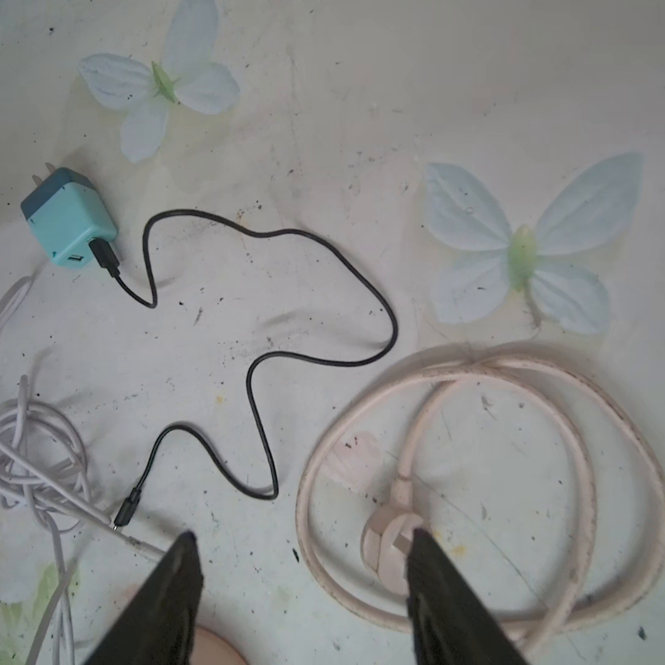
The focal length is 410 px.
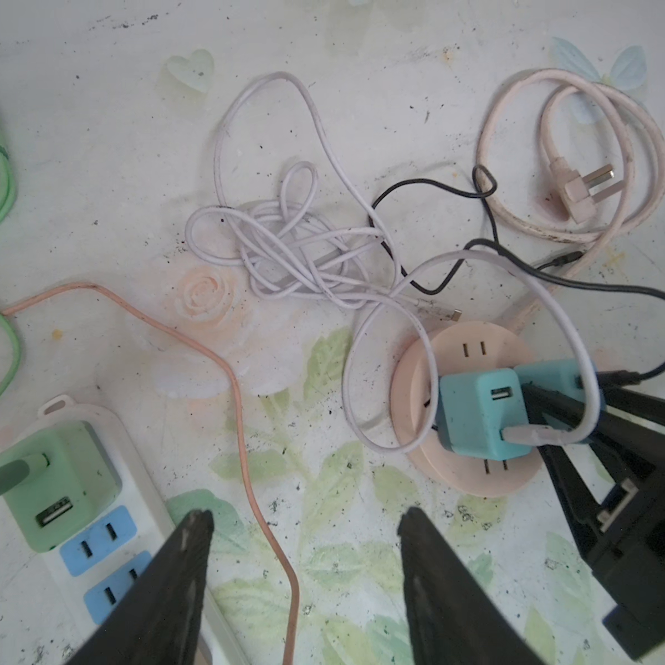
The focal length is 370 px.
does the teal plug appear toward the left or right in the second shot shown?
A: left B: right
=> B
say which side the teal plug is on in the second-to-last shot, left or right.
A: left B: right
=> A
